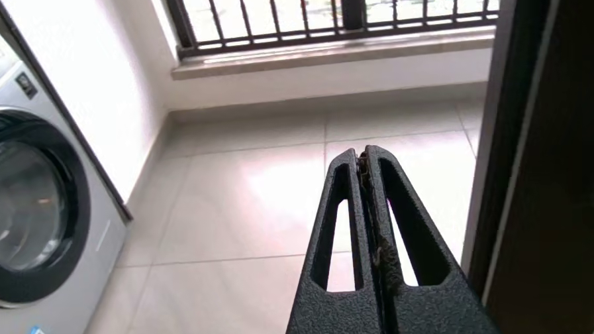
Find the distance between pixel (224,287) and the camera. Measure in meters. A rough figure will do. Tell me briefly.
I'd estimate 1.4 metres.

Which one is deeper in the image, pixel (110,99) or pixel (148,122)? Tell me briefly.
Pixel (148,122) is deeper.

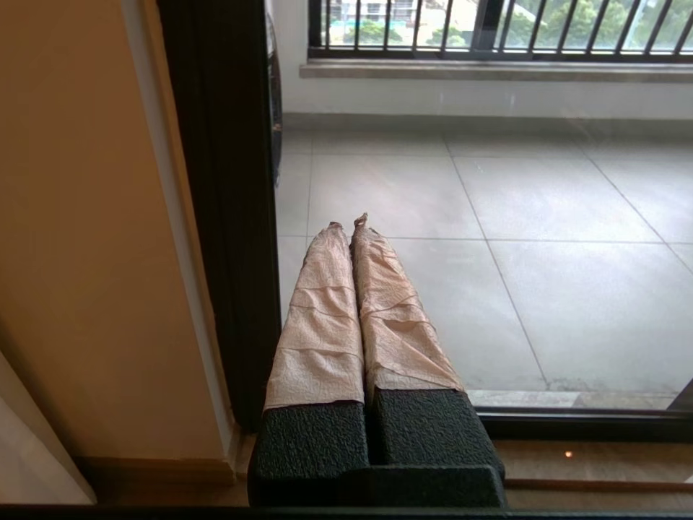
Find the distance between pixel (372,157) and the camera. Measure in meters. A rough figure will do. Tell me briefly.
I'd estimate 2.0 metres.

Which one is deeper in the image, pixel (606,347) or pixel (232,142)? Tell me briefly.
Pixel (606,347) is deeper.

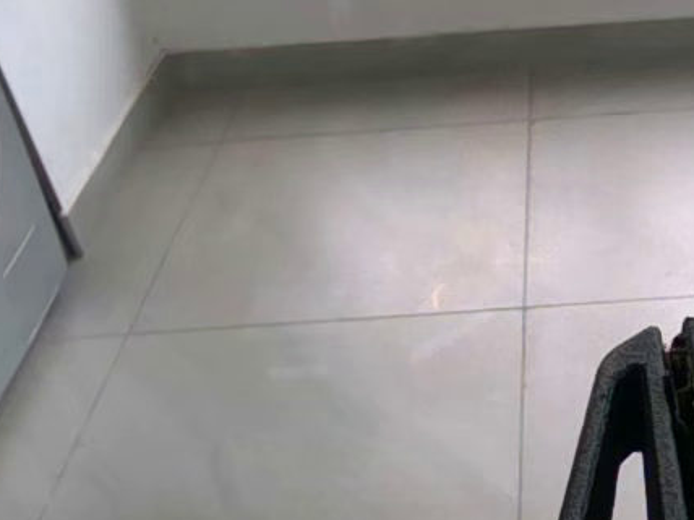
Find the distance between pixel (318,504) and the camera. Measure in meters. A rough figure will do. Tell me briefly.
I'd estimate 1.3 metres.

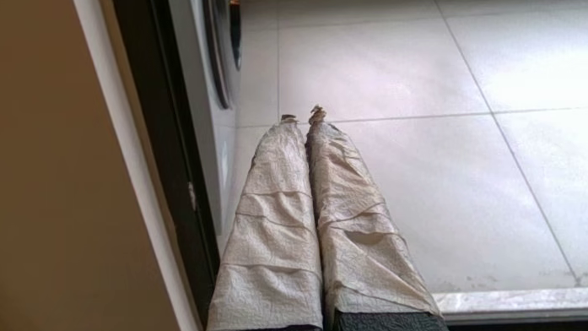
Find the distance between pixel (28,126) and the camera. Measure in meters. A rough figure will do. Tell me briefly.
I'd estimate 0.5 metres.

